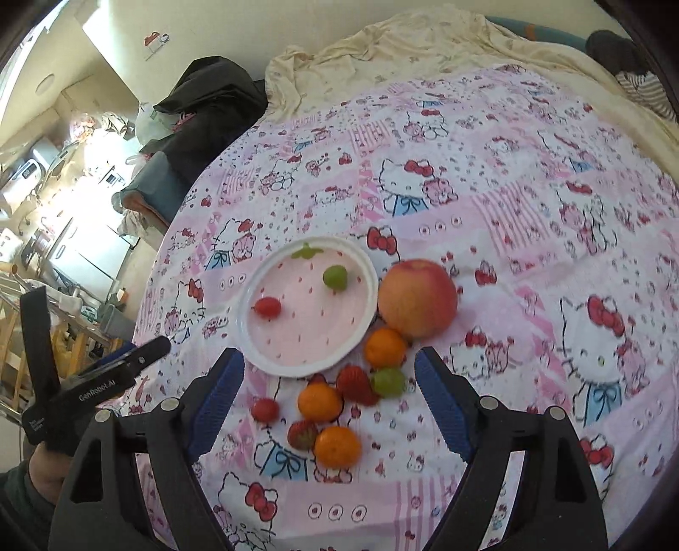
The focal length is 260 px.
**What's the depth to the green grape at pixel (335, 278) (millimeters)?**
321

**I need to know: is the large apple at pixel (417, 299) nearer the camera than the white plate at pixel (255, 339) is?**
Yes.

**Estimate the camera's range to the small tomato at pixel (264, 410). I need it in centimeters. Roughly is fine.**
25

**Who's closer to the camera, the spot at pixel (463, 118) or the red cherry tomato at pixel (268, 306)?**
red cherry tomato at pixel (268, 306)

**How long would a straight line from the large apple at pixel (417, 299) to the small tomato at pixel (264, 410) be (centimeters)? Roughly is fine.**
20

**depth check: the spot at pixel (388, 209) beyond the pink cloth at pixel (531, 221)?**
Yes.

